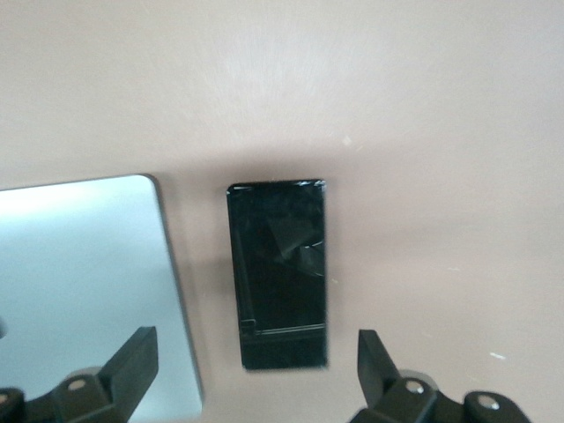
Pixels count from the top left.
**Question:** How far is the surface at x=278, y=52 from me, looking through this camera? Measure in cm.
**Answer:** 22.5cm

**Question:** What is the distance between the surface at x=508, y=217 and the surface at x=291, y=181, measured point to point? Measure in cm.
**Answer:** 16.8cm

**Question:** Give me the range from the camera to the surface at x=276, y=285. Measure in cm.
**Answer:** 25.6cm

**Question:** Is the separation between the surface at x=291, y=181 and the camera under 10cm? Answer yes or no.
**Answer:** No

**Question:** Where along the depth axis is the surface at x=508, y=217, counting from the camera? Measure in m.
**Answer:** 0.257m

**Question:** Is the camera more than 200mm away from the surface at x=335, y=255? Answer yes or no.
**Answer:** Yes

